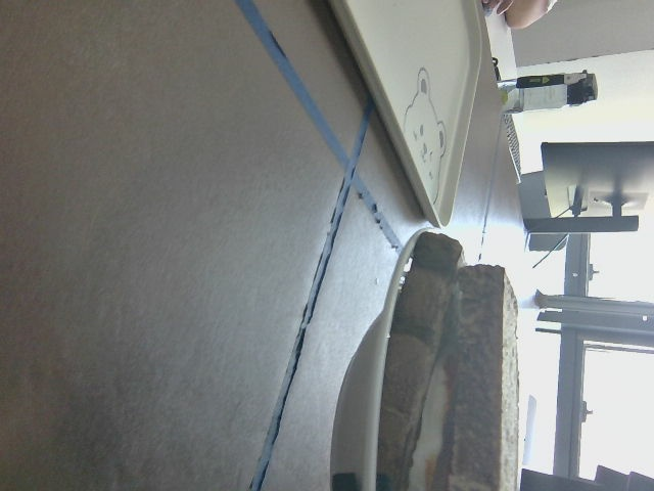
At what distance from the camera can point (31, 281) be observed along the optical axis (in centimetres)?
13.3

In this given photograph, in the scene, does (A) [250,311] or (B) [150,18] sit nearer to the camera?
(B) [150,18]

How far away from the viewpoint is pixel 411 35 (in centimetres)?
38.8

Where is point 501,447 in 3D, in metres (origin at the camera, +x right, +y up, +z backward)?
(0.051, -0.059, -0.140)

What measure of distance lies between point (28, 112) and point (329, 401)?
8.74 inches

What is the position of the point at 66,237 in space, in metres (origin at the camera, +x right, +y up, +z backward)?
(-0.078, 0.003, -0.142)

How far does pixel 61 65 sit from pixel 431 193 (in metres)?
0.355

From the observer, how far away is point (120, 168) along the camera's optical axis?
0.514 feet

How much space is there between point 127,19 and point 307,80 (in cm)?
11.3

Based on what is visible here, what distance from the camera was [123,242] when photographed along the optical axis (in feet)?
0.521

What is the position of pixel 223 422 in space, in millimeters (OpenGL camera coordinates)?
(-45, -76, -206)

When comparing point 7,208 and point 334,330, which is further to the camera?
point 334,330

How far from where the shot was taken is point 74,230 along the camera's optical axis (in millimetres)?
143

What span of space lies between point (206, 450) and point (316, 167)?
0.153 meters

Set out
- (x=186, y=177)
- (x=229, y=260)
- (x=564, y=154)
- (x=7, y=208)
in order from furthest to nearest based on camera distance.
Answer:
1. (x=564, y=154)
2. (x=229, y=260)
3. (x=186, y=177)
4. (x=7, y=208)

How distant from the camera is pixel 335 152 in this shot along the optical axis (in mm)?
286

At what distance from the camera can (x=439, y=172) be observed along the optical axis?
0.468m

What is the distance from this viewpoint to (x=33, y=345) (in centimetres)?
13.4

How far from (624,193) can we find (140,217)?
123.9cm

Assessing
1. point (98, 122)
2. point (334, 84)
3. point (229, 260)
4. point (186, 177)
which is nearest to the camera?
point (98, 122)

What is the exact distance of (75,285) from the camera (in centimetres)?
14.4

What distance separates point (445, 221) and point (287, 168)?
0.254 m

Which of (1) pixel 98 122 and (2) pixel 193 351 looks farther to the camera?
(2) pixel 193 351
